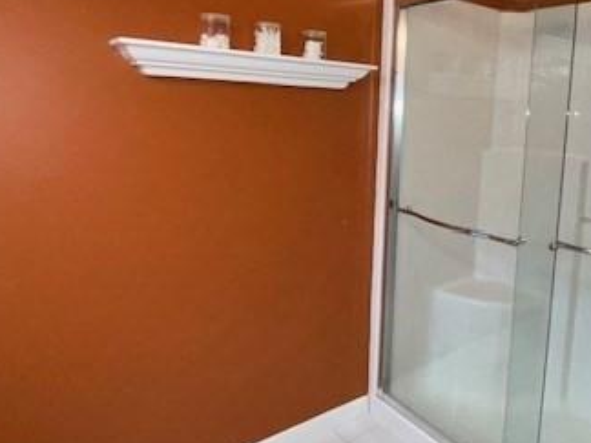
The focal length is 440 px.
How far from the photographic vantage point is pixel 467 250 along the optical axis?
206cm

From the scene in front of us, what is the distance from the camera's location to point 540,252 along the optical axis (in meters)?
1.72

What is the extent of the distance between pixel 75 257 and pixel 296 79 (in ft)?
2.55

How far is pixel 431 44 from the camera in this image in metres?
1.64

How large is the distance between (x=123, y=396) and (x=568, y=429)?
5.10 feet

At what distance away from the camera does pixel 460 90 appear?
72.7 inches

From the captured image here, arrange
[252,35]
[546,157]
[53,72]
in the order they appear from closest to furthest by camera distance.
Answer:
1. [53,72]
2. [252,35]
3. [546,157]

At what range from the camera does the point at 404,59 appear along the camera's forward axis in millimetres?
1559

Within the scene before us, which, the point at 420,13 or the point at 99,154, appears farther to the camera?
the point at 420,13

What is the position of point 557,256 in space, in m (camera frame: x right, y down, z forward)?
(1.08, 0.14, 1.72)

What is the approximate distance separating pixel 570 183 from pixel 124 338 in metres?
1.68

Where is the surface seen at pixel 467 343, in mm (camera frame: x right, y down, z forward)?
(789, 532, 1993)

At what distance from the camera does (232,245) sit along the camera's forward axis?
4.83ft

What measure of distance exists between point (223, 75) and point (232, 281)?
2.13 ft

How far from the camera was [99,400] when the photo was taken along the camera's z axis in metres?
1.40

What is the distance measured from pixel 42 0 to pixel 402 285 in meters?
1.55

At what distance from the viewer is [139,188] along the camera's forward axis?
1.29 metres

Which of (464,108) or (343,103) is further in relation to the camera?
(464,108)

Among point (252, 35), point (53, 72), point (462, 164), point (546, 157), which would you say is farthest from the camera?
point (462, 164)

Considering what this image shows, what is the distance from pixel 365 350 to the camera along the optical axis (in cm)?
188

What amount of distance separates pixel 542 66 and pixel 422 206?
0.75m

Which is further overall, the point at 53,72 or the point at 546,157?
the point at 546,157

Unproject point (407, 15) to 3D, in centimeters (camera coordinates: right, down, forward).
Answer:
(42, -77, 151)
